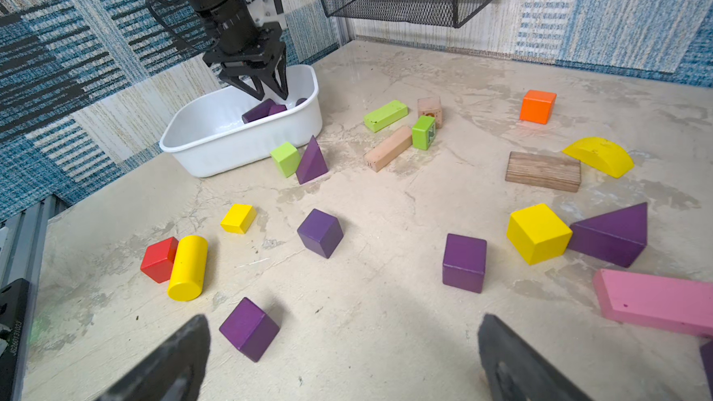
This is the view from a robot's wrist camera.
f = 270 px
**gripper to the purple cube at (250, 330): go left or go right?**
Left.

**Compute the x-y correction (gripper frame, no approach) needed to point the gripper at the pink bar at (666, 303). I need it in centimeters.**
Right: 20.5 centimeters, down: 5.6 centimeters.

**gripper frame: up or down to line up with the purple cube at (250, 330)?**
Down.

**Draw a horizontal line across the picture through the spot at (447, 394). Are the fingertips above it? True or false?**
True.

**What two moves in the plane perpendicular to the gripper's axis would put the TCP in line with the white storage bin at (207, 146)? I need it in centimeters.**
Left: 19.3 centimeters, down: 4.3 centimeters.

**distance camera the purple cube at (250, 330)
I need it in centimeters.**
Approximately 21.2 centimeters.

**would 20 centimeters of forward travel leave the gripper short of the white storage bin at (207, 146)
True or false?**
True.

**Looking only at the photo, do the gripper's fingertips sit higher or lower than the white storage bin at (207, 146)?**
Lower.

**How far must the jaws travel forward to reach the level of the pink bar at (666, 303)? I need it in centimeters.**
Approximately 6.2 centimeters.

